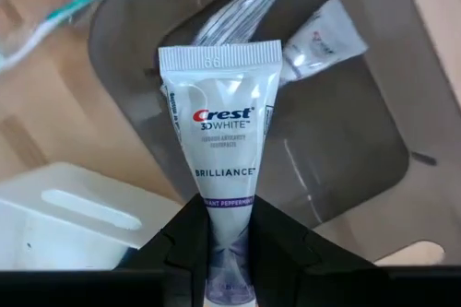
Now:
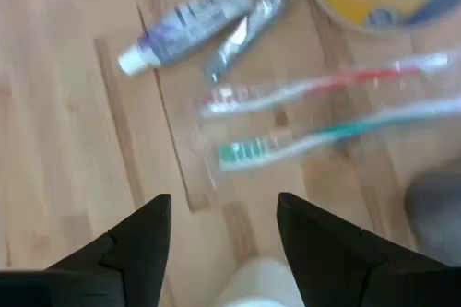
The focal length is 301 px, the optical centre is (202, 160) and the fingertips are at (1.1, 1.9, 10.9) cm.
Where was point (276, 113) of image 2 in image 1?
[5, 8]
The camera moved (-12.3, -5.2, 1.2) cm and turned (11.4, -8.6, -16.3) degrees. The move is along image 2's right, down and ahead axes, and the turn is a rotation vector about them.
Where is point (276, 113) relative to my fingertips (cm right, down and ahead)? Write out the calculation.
Match in image 1: (5, 8)
Lens distortion: small
Corrected for the turn = (5, 8) rotated by (-11.4, 8.6, 16.3) degrees = (111, 49)
Shift in x = 111 − 276 = -165 px
Pixels from centre = 111 − 202 = -91 px
Depth = (focal length × move right − pixels from centre × move ahead) / shift = (301 × (-12.3) − (-91) × 1.2) / (-165) = (-3702.3 − (-109.2)) / (-165) = -3593.1 / (-165) = 21.8 cm
Right of the camera = (x − centre x) × depth / focal length = (276 − 202) × 21.8 / 301 = 5.4 cm
Down from the camera = (y − centre y) × depth / focal length = (113 − 160) × 21.8 / 301 = -3.4 cm
Offset = (right, down, depth) − fingertips = (5.4, -3.4, 21.8) − (1.1, 1.9, 10.9) = (4.3, -5.3, 10.9) cm
Would closing now pinch that exact spot? no
